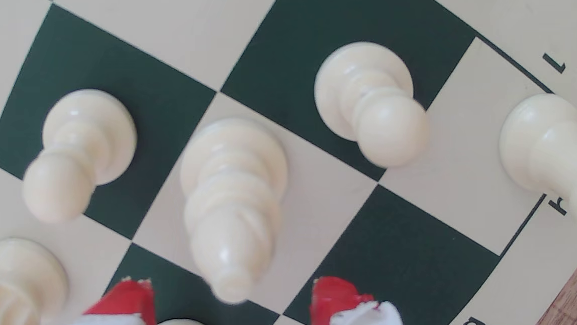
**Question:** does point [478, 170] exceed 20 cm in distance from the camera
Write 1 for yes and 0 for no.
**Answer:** 0

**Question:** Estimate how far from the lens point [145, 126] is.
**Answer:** roughly 11.7 cm

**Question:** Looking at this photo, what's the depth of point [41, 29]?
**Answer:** roughly 10.9 cm

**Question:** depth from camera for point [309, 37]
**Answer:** roughly 11.4 cm

